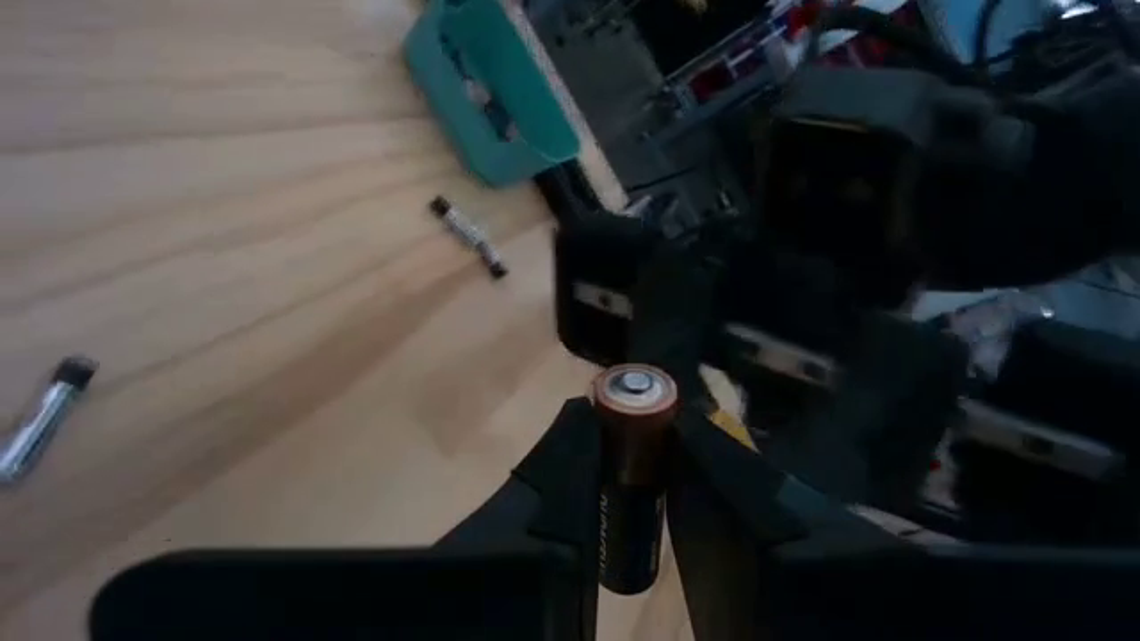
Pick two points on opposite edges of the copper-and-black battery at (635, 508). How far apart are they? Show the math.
Actual span ≈ 4.2 cm
Endpoints: (635, 365), (635, 593)
Apparent span = 593 − 365 = 228 px
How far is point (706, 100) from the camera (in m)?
3.121
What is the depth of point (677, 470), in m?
0.086
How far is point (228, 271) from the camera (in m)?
0.268
